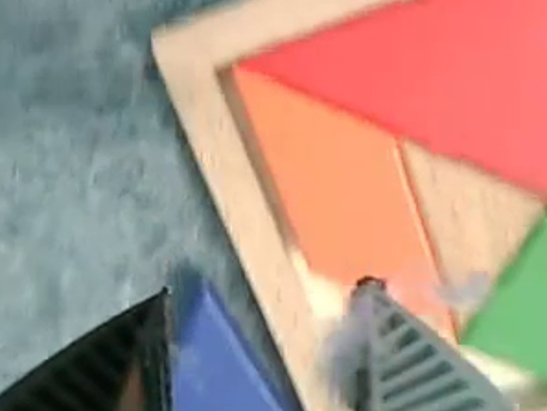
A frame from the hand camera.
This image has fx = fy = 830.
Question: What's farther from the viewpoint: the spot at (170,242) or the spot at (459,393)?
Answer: the spot at (170,242)

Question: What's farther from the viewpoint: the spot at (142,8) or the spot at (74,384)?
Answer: the spot at (142,8)

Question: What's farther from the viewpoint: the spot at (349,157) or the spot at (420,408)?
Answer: the spot at (349,157)

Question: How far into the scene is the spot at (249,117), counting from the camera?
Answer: approximately 16.5 cm

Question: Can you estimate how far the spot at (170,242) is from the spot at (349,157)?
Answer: approximately 4.4 cm

